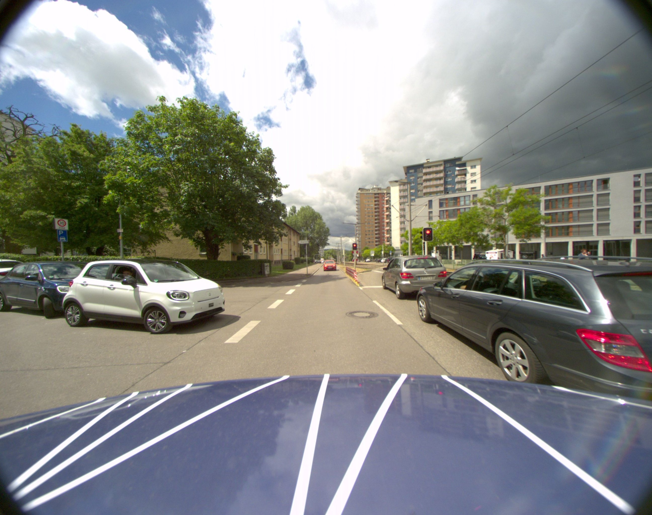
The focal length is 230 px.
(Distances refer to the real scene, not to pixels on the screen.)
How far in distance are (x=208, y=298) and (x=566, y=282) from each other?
238 inches

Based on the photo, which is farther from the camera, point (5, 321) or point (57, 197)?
point (57, 197)

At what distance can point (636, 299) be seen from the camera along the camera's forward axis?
1.96 metres

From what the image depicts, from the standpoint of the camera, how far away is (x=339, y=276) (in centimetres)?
2003

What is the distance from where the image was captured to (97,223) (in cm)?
1683

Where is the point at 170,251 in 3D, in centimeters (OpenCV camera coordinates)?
(-1678, -95, 2457)

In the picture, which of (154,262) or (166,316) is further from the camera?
(154,262)

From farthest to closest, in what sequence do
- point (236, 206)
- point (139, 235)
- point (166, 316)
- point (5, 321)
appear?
point (139, 235) → point (236, 206) → point (5, 321) → point (166, 316)

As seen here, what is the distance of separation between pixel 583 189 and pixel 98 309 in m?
72.6

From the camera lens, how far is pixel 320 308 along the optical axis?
25.8 feet

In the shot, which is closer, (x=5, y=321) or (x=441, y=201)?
(x=5, y=321)

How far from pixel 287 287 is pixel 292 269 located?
17688mm

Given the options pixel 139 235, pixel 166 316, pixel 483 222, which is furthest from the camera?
pixel 483 222

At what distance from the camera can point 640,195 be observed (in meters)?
40.9

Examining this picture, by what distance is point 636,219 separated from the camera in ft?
135

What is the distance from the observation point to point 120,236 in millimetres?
16314

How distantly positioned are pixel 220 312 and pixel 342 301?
4.44 m

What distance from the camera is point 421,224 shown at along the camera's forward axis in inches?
2276

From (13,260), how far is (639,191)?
80161 millimetres

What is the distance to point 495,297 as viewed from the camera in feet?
11.5

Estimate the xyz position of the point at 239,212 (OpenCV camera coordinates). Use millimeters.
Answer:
(-5938, -3215, 15465)

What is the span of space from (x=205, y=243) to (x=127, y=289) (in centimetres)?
1406

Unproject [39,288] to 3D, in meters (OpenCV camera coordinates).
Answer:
(-7.97, 0.78, 6.33)
